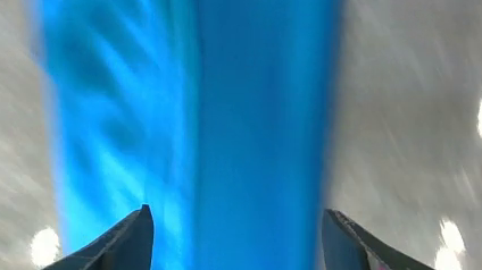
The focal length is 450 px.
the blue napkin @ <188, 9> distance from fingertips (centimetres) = 10.8
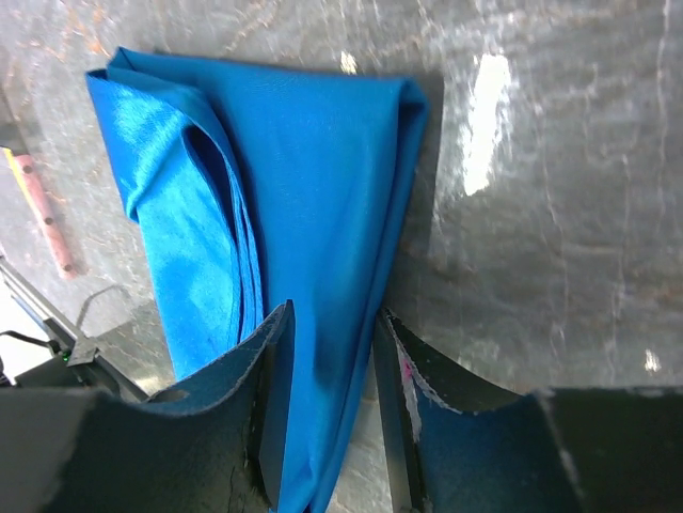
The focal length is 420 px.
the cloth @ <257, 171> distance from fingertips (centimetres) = 6.0
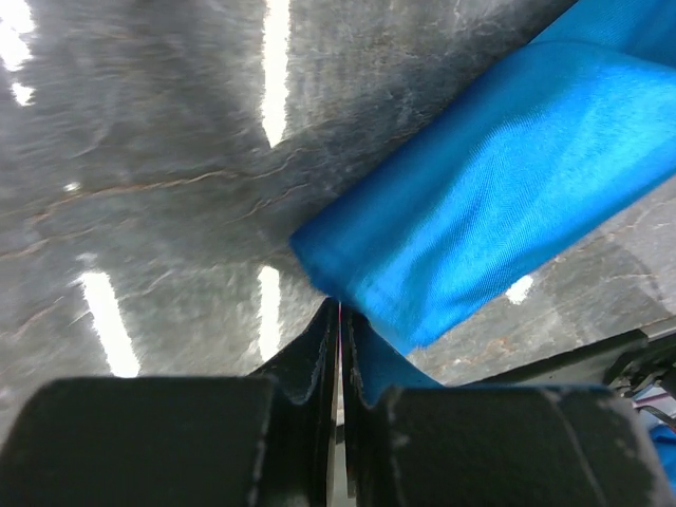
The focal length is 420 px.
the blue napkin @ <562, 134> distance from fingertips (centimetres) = 8.9
